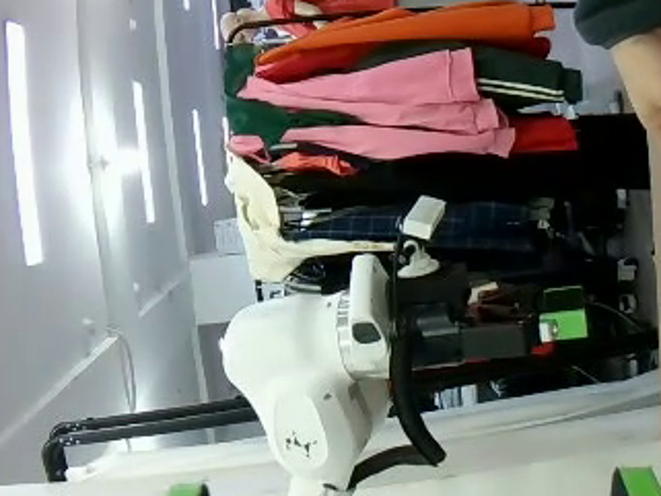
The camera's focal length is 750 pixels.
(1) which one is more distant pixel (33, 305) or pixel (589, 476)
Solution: pixel (33, 305)
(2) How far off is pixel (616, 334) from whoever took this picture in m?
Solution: roughly 2.34 m
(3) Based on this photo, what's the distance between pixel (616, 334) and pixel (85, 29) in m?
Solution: roughly 3.45 m
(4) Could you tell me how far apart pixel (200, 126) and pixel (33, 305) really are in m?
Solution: roughly 3.46 m
